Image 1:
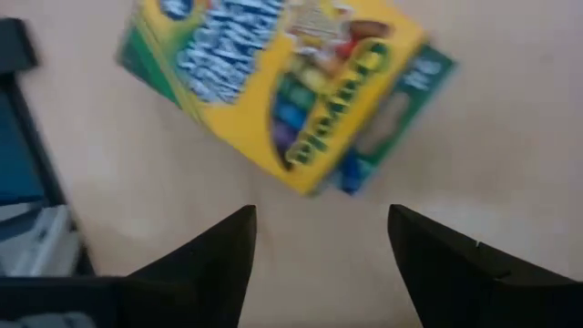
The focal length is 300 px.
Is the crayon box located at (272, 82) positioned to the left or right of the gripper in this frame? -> Left
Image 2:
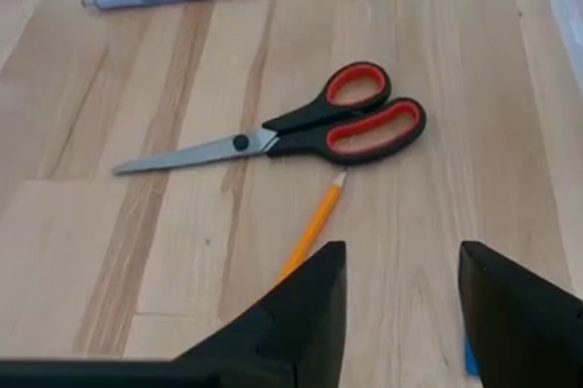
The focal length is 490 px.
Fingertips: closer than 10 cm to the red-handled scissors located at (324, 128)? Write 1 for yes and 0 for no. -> 0
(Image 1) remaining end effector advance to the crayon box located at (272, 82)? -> Around 1.8 cm
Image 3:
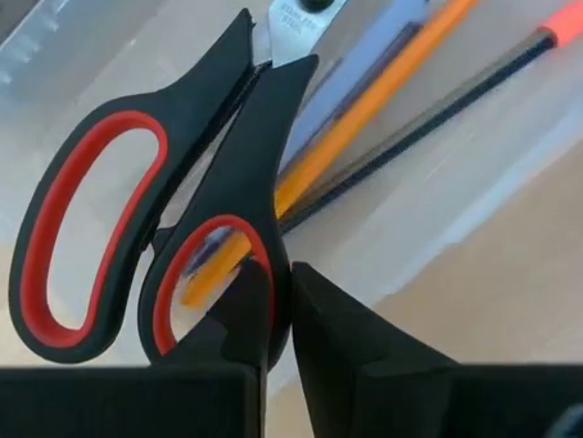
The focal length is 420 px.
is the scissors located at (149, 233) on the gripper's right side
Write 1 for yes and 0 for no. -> 0
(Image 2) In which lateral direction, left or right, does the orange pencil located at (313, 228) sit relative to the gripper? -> Left
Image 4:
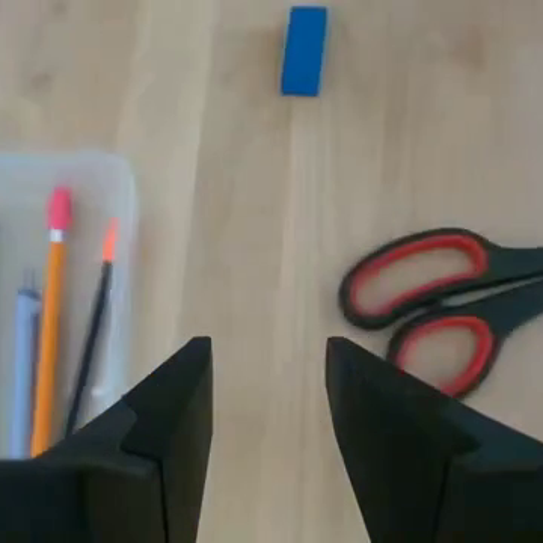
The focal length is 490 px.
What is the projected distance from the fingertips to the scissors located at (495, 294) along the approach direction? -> Around 10.0 cm
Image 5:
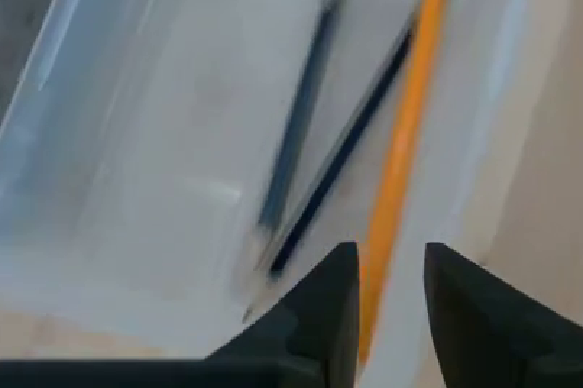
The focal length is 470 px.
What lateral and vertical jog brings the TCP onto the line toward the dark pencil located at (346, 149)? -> 1.2 cm to the left; 1.1 cm up
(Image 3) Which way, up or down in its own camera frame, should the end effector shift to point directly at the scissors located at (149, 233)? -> Up
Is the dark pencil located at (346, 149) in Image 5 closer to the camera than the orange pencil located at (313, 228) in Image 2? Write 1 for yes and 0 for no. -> 1
